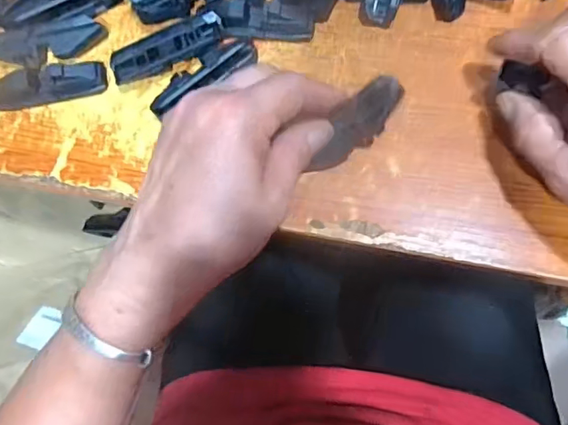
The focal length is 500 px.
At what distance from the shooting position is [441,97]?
30.2 cm

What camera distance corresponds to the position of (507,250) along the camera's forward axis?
0.924ft

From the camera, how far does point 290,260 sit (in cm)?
50.6

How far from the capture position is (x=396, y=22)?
12.32 inches

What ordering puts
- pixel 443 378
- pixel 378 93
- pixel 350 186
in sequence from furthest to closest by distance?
pixel 443 378
pixel 350 186
pixel 378 93

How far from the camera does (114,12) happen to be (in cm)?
33.5

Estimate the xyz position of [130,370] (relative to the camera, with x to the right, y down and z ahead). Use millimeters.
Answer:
(-73, 76, 246)

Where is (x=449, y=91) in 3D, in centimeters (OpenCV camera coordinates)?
(10.1, -7.4, 30.2)

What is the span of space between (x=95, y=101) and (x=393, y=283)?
322 millimetres

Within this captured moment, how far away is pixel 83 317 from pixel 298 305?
0.998ft

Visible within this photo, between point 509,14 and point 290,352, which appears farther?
point 290,352

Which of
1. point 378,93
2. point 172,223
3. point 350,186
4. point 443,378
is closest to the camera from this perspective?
point 172,223

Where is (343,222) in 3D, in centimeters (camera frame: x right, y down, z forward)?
(3.5, 0.6, 29.5)

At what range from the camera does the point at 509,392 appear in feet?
1.48

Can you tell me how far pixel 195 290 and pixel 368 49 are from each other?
18.6 cm

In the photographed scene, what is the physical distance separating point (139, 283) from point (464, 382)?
0.37 meters

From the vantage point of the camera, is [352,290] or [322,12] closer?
[322,12]

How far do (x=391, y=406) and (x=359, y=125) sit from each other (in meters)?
0.25

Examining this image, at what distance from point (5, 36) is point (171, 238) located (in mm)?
204

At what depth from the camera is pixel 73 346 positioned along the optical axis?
0.770 feet

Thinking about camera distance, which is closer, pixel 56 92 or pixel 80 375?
pixel 80 375

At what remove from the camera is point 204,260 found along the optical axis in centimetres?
22.1

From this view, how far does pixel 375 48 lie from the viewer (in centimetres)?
31.3
